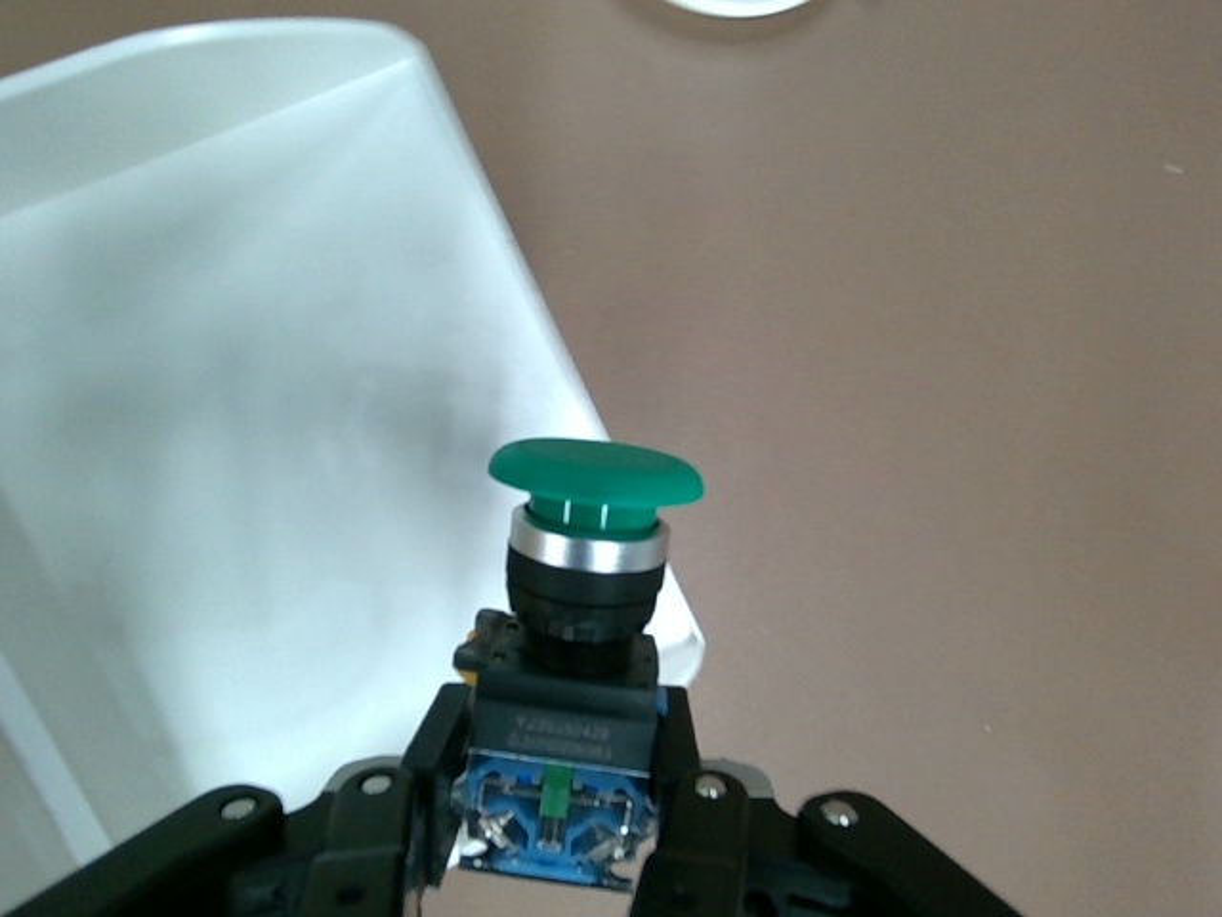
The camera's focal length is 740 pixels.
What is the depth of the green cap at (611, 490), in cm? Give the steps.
Physical size: about 3.6 cm
Edge pixels: (494, 476), (694, 501)
Apparent size = sqrt((694 - 494)^2 + (501 - 476)^2) = 202 px
Distance from the camera = focal length * physical size / apparent size = 740 * 3.6 / 202 = 13.2 cm
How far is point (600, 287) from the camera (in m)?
0.357
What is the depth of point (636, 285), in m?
0.360
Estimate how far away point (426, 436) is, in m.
0.298
